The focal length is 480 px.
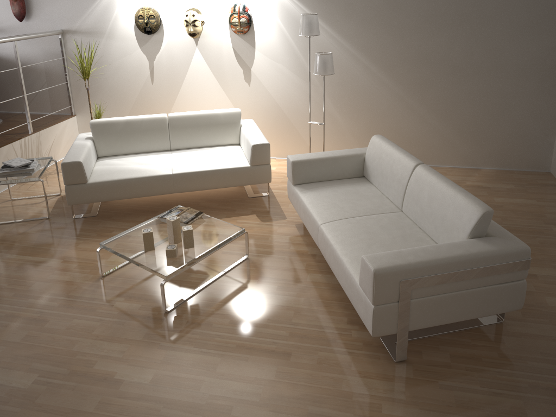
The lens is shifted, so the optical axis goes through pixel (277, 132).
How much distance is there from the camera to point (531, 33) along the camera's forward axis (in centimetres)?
462

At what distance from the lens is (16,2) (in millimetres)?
5603

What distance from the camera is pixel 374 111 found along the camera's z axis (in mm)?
5159

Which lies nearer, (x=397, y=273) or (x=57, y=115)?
(x=397, y=273)

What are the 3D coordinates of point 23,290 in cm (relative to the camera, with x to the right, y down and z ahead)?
(-172, 106, 321)

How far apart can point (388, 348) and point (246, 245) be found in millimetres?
1277

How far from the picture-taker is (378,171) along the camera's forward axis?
12.0ft

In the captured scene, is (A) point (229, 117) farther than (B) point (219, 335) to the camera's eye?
Yes

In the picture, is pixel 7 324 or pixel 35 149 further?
pixel 35 149

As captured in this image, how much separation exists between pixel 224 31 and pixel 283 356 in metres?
3.61

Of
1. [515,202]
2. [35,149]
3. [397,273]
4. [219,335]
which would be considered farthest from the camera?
[35,149]

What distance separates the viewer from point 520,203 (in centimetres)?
427

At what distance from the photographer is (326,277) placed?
326cm

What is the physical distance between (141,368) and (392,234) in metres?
1.64

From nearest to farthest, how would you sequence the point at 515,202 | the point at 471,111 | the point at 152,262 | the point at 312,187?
the point at 152,262 → the point at 312,187 → the point at 515,202 → the point at 471,111

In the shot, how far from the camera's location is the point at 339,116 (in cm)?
526

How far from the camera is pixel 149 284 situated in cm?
323

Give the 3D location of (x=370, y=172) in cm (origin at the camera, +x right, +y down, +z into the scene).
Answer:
(74, 32, 381)

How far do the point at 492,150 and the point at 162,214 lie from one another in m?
3.45

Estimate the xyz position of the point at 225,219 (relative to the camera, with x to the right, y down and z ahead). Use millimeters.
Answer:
(-453, 755, 4114)

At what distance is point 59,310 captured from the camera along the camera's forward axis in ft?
9.81

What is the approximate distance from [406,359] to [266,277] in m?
1.10

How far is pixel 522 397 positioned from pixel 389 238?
1.03 m
